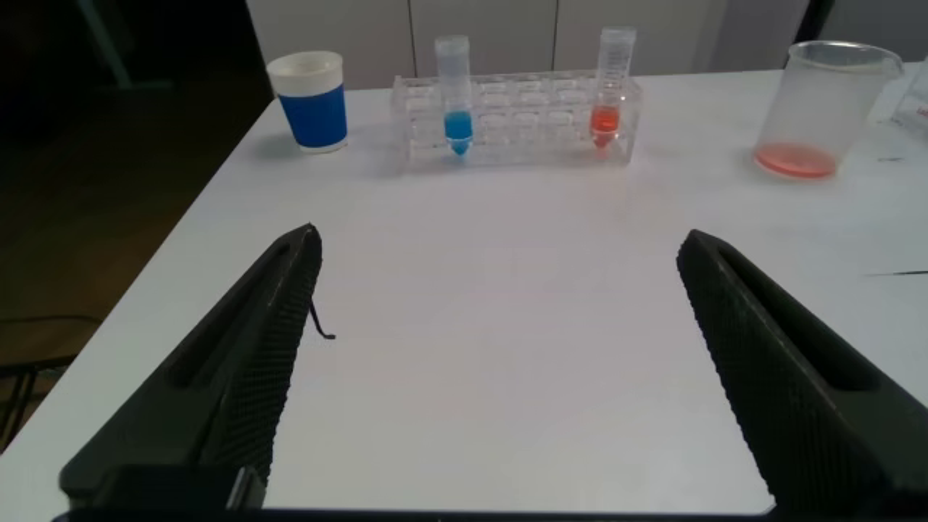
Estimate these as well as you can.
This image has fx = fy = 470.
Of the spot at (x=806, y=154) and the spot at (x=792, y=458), the spot at (x=806, y=154) is lower.
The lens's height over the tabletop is 9.8 in.
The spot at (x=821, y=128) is 2.1 in above the tabletop.
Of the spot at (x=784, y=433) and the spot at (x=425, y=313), the spot at (x=784, y=433) is higher.
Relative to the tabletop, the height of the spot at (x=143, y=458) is 7.6 in.
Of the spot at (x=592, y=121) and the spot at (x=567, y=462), the spot at (x=592, y=121) is higher.
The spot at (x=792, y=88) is 3.1 in above the tabletop.
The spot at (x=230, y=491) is 7.6 in above the tabletop.
